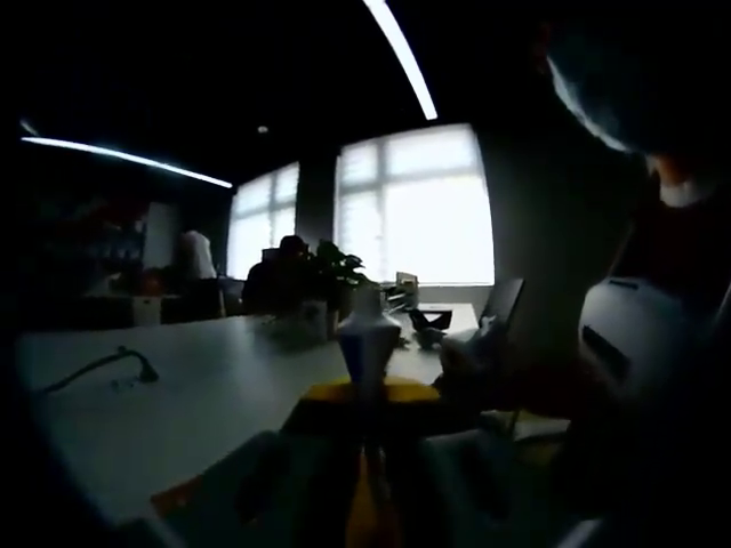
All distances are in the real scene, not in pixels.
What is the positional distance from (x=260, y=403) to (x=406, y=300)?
1.47 metres

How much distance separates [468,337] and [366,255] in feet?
8.75

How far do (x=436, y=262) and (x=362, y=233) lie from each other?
982 mm

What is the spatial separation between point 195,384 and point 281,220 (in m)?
3.53

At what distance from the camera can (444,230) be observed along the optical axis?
99.36 inches

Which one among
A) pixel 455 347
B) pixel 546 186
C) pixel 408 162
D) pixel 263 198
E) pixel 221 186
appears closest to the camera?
pixel 455 347

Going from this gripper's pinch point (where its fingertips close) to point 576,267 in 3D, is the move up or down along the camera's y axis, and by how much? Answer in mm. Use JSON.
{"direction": "up", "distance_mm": 95}

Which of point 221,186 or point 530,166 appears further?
point 221,186

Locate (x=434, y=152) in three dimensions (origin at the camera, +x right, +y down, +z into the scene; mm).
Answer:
(751, -1452, 2583)

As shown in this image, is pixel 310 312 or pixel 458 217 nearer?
pixel 310 312

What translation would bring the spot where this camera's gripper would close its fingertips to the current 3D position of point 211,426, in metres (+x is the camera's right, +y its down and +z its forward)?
(-0.218, 0.162, 0.097)

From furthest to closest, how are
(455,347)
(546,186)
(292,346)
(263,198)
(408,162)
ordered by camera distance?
(263,198)
(408,162)
(546,186)
(292,346)
(455,347)

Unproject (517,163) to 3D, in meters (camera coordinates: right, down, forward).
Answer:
(1.588, -1.184, 2.072)

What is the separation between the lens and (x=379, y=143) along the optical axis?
2897 millimetres

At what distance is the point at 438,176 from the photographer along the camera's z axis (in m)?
2.57

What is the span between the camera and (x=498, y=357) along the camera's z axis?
0.25 meters

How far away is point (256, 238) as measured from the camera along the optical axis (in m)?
3.80

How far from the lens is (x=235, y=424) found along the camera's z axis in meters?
0.24

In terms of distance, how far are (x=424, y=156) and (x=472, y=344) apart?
2.86 meters

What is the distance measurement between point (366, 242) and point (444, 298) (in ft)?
3.79

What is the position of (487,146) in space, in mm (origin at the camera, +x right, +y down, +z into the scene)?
(1313, -1439, 2250)

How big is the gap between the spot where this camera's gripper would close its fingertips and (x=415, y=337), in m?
0.74

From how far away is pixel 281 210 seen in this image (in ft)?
11.64

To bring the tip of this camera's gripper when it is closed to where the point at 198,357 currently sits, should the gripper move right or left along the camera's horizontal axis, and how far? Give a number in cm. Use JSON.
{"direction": "left", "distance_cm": 44.7}

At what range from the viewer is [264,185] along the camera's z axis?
12.505ft

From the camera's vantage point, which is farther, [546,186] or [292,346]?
[546,186]

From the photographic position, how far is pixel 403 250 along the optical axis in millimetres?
2711
